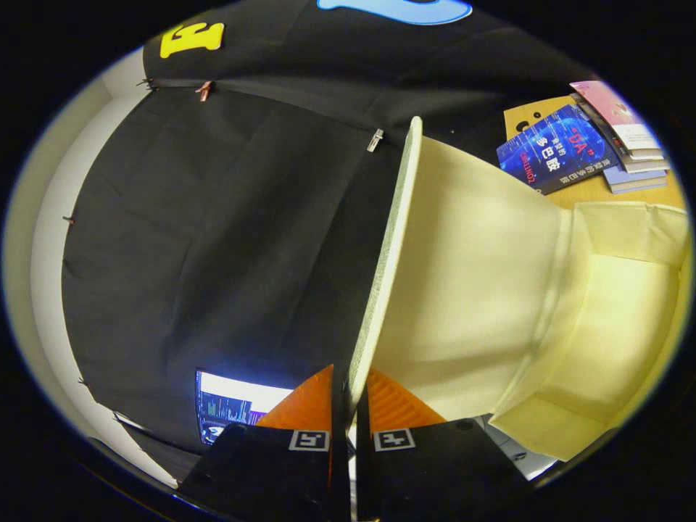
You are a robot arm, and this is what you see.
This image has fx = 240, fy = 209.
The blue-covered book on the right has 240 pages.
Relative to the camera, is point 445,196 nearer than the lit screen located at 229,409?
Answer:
Yes.
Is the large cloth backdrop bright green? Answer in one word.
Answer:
No
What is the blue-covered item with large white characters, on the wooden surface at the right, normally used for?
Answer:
Reading
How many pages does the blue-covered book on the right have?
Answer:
240 pages
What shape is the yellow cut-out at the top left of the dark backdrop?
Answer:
It is shaped like a letter, resembling a capital F.
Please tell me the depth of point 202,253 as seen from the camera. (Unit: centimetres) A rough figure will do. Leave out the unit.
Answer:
63
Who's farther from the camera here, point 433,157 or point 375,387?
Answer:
point 433,157
